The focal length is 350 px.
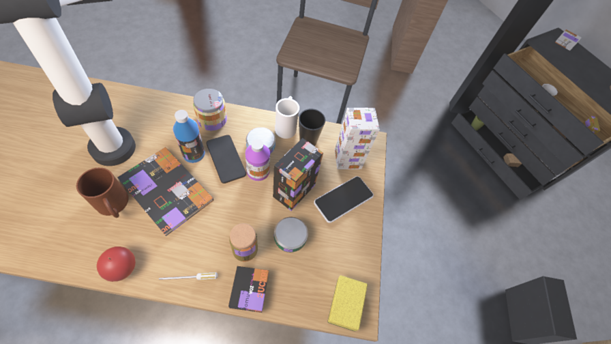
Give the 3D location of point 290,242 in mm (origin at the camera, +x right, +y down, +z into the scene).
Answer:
(-38, 173, 852)

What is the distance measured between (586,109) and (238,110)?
1825 millimetres

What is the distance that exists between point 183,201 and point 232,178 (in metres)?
0.14

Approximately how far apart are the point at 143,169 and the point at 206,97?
0.26 meters

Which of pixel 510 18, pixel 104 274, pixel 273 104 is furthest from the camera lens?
pixel 273 104

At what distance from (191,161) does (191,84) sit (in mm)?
1474

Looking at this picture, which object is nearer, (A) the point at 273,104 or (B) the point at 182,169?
(B) the point at 182,169

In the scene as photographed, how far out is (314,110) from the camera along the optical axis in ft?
3.22

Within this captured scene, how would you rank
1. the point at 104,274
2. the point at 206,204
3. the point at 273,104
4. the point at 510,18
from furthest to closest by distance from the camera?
the point at 273,104, the point at 510,18, the point at 206,204, the point at 104,274

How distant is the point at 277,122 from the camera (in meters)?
1.01

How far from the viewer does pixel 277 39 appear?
2.57 meters

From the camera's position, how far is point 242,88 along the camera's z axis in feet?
7.54

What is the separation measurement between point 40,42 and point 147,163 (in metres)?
0.37

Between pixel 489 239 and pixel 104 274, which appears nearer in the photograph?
pixel 104 274

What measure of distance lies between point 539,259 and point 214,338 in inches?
68.20

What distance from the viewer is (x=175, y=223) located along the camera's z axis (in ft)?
2.85

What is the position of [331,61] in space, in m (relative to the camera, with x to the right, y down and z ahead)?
(0.136, -0.588, 1.846)

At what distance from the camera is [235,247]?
2.533 ft

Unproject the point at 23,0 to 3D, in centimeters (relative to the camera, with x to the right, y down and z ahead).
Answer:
(-47.5, -28.9, 58.5)

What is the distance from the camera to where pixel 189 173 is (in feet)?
3.09

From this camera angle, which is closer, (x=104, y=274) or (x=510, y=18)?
(x=104, y=274)

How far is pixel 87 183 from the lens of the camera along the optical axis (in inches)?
33.17

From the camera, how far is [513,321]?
65.90 inches
